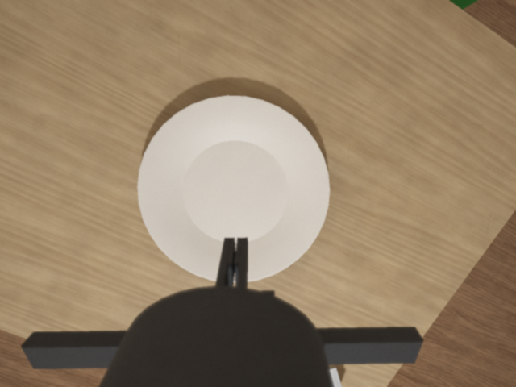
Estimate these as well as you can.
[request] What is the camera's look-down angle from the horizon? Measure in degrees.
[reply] 78
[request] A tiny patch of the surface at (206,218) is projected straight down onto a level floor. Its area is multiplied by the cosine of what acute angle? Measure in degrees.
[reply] 0
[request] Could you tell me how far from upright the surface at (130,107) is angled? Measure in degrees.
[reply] 90
